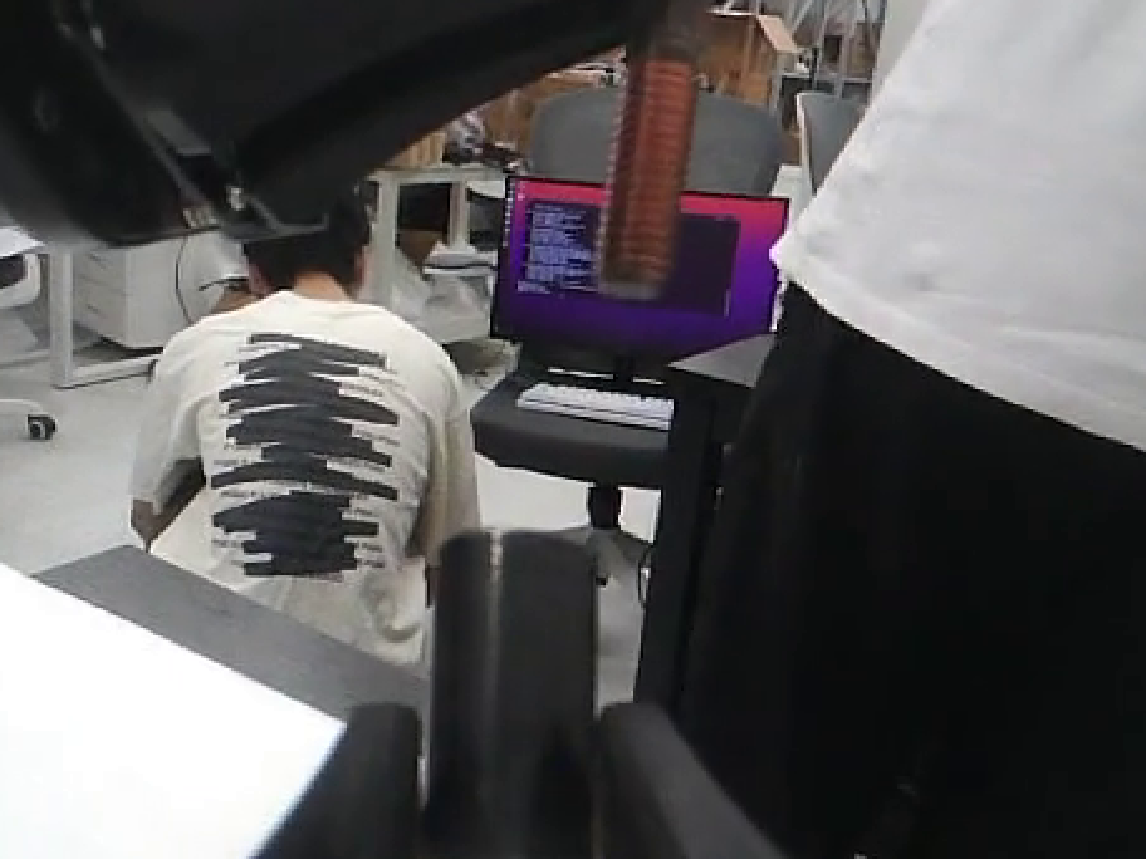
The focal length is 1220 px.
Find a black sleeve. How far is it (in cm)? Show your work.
Pixel: (513, 646)
Endpoints: (431, 700), (594, 705)
Size in the image = √((594 − 431)² + (705 − 700)²) = 163 px
True size ≈ 1.6 cm
Depth = focal length × true size ÷ size in the image = 1220 × 1.6 ÷ 163 = 12.0 cm
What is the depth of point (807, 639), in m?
0.73
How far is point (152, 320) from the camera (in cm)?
363.4
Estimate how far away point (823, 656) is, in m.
0.73
